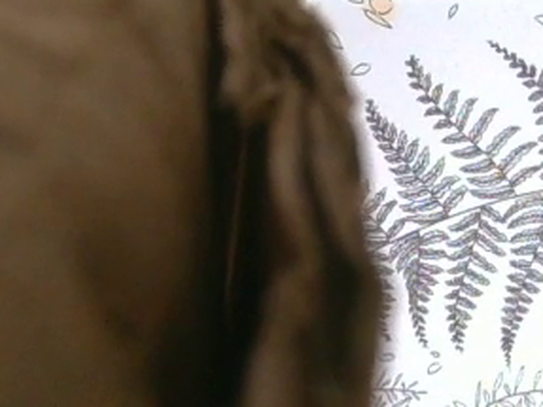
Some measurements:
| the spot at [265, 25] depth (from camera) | 19.6 cm |
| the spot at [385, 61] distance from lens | 22.9 cm |
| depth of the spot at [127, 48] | 18.0 cm |
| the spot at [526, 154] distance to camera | 24.6 cm |
